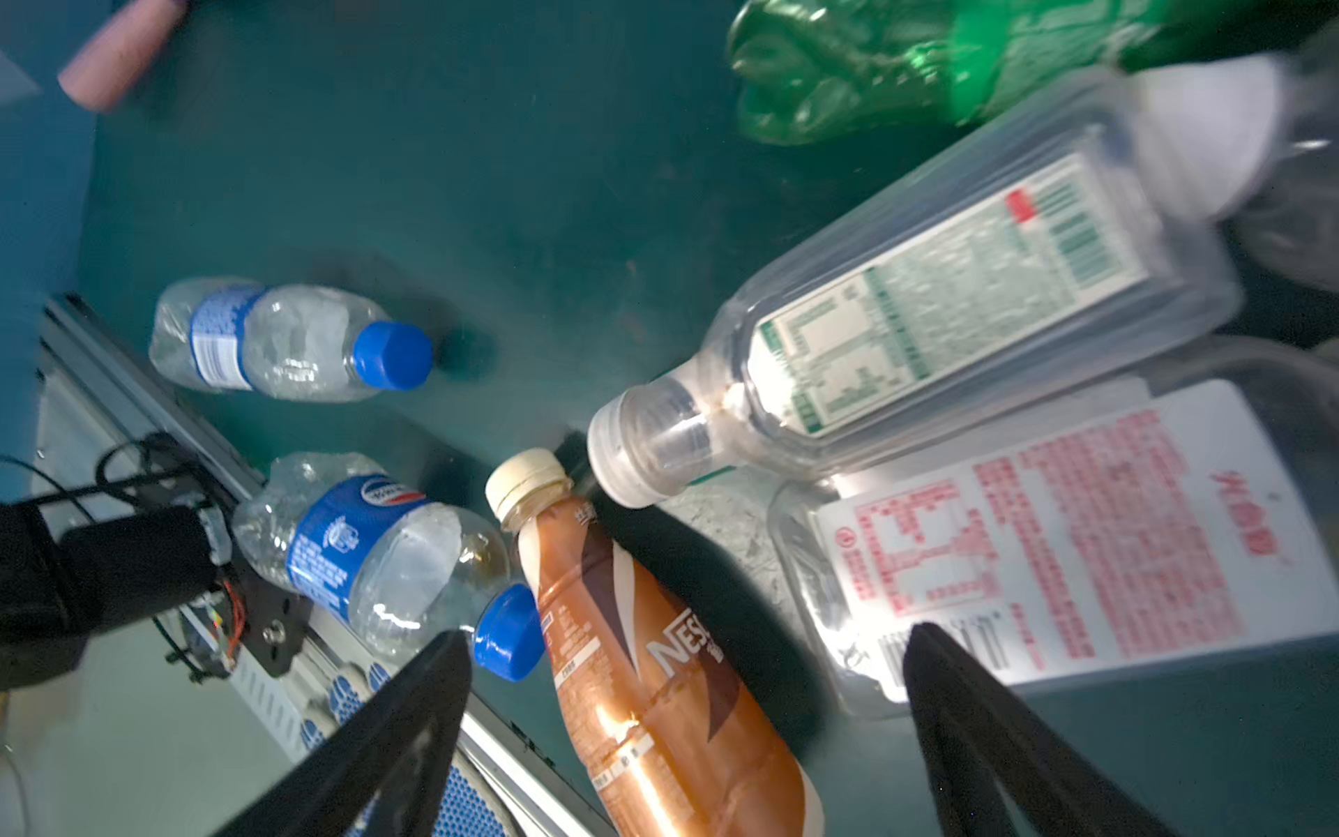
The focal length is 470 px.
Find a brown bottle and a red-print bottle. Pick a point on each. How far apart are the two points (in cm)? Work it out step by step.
Brown bottle: pixel (653, 675), depth ≈ 15.3 cm
Red-print bottle: pixel (1072, 536), depth ≈ 10.9 cm
Offset across the image ≈ 11.3 cm
Depth offset = 15.3 - 10.9 = 4.4 cm
Straight-line distance = √(offset across the image² + depth offset²) = √(11.3² + 4.4²) = 12.1 cm
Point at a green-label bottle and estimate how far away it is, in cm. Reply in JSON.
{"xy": [942, 305], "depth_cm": 10.2}
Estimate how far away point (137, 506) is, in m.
0.321
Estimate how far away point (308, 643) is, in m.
0.290
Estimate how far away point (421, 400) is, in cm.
25.1
